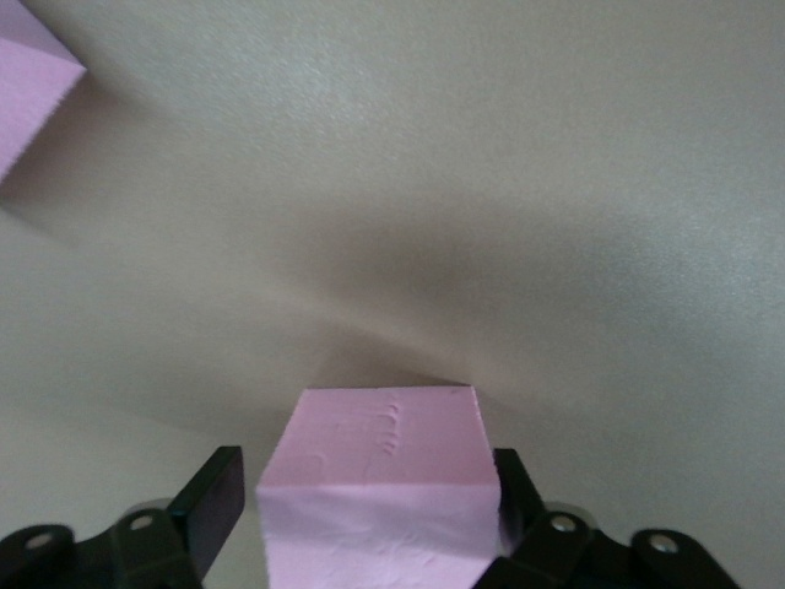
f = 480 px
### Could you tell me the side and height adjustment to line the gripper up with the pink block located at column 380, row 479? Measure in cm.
Right: 1 centimetre, then up: 2 centimetres.

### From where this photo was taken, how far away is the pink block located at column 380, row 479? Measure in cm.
12 centimetres.

